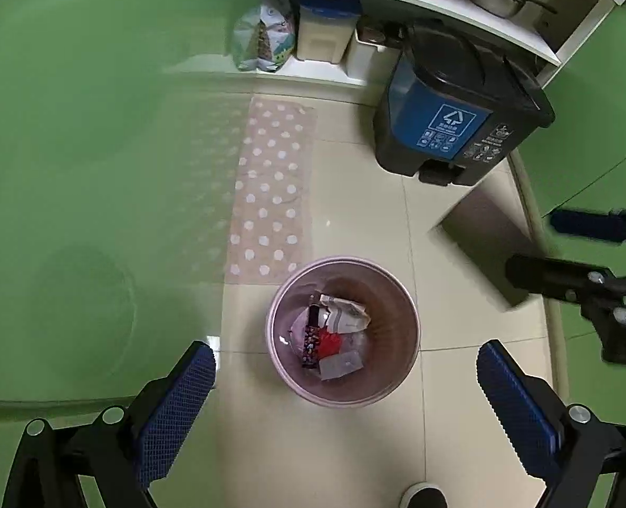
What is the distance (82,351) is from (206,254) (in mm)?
356

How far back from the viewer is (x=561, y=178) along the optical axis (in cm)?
75.8

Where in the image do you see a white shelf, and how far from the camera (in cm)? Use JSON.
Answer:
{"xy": [462, 5], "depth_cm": 64.9}

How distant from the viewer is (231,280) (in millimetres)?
722

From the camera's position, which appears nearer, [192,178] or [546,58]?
[192,178]

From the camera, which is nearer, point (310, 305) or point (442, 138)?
point (310, 305)

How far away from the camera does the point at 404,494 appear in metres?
0.58

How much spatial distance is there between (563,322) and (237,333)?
0.91 m

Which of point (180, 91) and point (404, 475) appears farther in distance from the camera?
point (404, 475)

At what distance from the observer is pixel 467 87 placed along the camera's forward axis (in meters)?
0.55

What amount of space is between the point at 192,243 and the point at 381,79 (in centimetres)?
80.3

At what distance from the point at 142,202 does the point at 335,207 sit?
2.155 ft

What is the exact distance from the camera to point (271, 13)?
70.3cm

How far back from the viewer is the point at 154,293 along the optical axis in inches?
9.56

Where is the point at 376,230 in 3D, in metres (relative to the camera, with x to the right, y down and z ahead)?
(0.164, -0.062, 0.824)

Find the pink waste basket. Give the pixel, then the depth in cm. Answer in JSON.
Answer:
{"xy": [343, 330], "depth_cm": 59.4}

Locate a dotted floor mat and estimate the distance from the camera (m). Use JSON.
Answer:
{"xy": [269, 194], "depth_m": 0.814}

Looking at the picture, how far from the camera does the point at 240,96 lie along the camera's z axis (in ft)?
2.12

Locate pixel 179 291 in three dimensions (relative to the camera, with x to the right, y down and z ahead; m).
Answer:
(-0.142, 0.038, 0.320)

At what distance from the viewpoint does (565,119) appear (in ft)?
2.32

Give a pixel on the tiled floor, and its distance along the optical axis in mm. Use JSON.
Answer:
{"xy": [354, 194], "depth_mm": 854}
